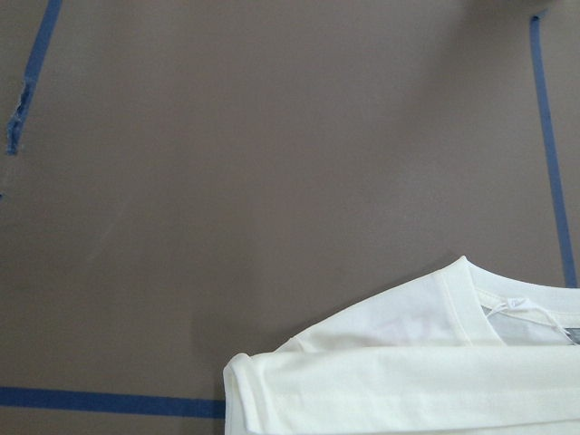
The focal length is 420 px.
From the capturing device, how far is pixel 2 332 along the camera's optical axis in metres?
0.24

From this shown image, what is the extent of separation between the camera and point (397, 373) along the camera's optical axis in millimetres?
262

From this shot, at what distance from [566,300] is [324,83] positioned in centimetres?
23.7

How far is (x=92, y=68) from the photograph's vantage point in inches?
11.82

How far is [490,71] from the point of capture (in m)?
0.36

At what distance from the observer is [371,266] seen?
11.24 inches

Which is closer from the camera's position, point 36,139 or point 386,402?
point 386,402

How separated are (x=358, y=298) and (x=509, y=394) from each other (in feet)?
0.37

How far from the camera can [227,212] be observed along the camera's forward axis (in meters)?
0.28

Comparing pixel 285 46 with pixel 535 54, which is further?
pixel 535 54

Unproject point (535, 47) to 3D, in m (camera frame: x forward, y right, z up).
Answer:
(0.375, 0.219, 0.154)

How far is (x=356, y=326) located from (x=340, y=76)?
191mm

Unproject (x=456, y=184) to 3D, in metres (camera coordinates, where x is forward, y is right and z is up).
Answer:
(0.317, 0.124, 0.027)

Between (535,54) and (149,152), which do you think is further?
(535,54)

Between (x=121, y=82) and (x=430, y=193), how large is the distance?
0.24 meters

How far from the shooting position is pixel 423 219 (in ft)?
0.99

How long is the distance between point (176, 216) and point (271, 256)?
6.7 cm

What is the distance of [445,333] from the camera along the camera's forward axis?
10.89 inches

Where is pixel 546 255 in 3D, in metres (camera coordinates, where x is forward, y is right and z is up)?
(0.309, 0.189, -0.026)

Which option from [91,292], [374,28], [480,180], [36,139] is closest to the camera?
[91,292]

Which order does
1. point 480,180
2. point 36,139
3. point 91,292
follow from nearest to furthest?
point 91,292 < point 36,139 < point 480,180

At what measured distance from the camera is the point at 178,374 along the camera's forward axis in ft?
0.81

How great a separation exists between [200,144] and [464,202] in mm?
197
